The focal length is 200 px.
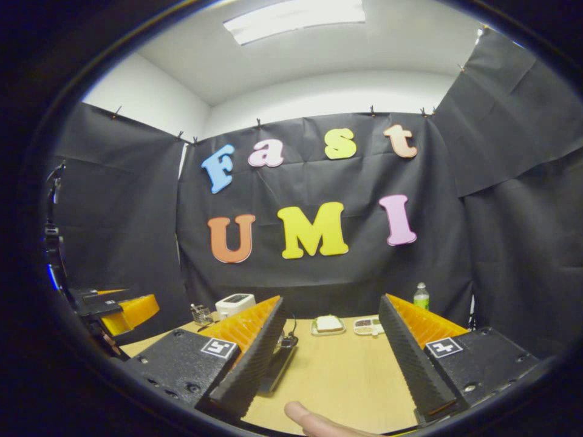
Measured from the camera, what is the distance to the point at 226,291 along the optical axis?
3.427ft

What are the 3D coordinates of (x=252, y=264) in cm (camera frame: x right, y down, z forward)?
(-23.1, 29.2, 107.2)

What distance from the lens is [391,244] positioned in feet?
3.019

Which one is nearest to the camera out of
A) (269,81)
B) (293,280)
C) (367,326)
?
(367,326)

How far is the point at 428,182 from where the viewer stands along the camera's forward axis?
932mm

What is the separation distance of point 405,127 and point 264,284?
1.490 m

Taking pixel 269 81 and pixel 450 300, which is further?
pixel 269 81

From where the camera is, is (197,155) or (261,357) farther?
(197,155)

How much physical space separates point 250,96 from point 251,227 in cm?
214.1

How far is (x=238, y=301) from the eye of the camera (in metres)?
0.785

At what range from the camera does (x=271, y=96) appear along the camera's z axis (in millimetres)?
1986

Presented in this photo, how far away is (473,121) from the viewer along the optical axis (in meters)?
0.583

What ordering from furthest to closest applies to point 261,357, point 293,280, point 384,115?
point 384,115
point 293,280
point 261,357

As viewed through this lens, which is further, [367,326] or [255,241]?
[255,241]

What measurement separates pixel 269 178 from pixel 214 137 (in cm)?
70.5

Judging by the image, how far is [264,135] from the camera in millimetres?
1314

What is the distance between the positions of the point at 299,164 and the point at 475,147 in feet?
3.538

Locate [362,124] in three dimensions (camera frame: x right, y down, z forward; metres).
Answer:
(0.477, -0.782, 1.181)

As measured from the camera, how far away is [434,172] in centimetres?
92.4

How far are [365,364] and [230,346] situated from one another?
1.859 ft

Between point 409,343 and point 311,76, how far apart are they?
112.74 inches

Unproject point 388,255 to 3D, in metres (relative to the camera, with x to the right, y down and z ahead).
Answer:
(0.503, 0.225, 0.912)

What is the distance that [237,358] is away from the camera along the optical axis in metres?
0.072
